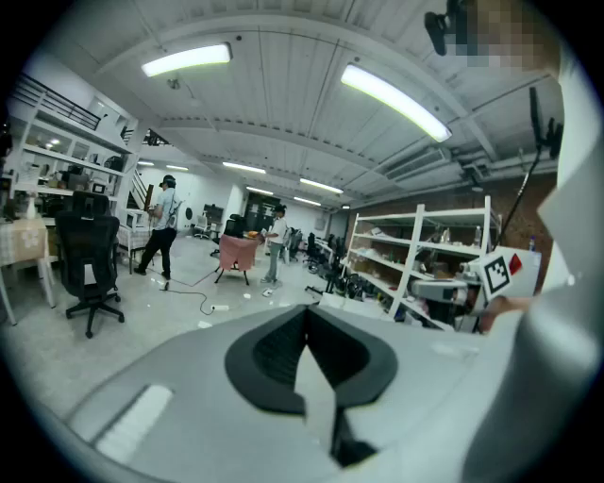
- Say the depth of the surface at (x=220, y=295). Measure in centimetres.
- About 188.8 centimetres
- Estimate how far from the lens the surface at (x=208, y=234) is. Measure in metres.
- About 5.139 metres
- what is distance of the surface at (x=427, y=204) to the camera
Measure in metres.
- About 2.372 metres
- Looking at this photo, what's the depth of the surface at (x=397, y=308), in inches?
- About 73.5 inches
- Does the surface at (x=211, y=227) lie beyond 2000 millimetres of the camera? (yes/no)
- Yes
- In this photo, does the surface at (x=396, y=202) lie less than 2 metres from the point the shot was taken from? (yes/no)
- No
